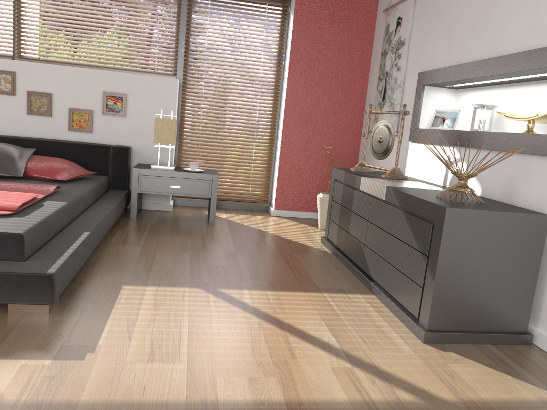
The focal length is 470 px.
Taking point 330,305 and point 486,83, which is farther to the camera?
point 486,83

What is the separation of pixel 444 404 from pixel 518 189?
1271mm

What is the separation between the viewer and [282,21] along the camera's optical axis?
4.58 m

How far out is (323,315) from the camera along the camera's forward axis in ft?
7.47

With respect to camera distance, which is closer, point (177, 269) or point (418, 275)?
point (418, 275)

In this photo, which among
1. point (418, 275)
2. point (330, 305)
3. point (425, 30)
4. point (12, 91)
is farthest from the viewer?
point (12, 91)

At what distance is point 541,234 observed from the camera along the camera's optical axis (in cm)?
210

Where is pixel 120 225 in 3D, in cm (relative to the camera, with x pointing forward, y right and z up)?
(367, -119, -16)

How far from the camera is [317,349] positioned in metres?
1.92

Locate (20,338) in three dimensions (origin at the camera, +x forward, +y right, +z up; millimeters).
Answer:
(1770, -947, -498)

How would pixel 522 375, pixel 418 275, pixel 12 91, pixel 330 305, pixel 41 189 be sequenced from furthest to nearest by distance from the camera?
pixel 12 91 > pixel 41 189 > pixel 330 305 > pixel 418 275 > pixel 522 375

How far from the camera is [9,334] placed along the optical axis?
179 centimetres

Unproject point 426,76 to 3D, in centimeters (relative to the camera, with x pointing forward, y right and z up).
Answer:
(341, 110, 92)

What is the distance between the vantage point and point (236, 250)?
10.8 feet

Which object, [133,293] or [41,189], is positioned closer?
[133,293]

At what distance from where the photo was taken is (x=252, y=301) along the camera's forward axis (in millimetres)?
2371

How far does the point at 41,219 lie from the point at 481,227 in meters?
2.06

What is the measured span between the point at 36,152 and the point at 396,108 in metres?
3.00

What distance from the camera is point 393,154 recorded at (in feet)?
12.8

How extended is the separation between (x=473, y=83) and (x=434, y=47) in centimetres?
44

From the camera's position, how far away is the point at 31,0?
164 inches

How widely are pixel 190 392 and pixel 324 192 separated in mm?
2953

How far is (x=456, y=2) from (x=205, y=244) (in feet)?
7.67
